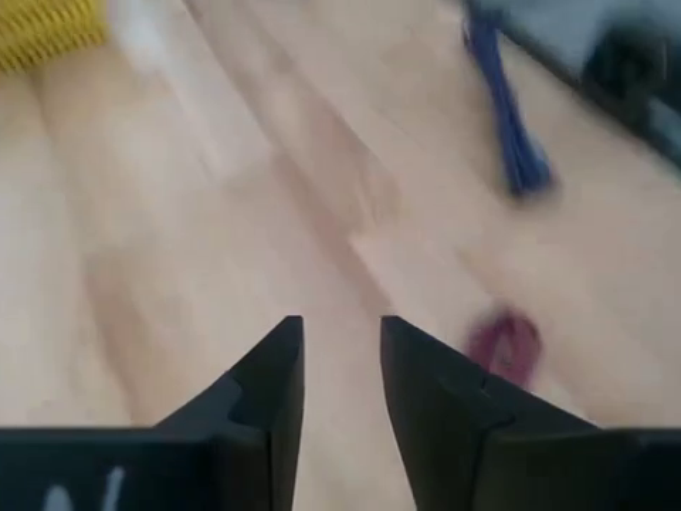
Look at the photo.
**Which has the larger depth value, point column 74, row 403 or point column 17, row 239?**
Point column 17, row 239 is the farther one.

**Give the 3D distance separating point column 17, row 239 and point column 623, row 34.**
About 14.9 inches apart.

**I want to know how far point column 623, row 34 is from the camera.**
11.2 inches.

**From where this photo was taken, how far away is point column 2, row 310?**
Approximately 9.2 inches.

